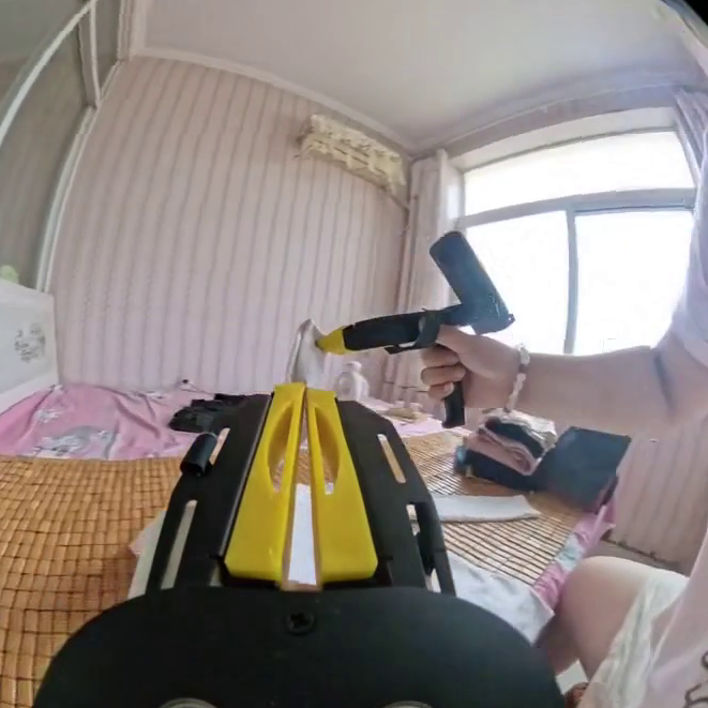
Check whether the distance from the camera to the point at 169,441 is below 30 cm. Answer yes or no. no
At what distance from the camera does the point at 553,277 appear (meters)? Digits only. 1.91
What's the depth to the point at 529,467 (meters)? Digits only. 0.82
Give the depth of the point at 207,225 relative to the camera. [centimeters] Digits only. 168
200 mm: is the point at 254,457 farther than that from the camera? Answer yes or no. no
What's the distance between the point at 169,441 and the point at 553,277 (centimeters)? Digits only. 245
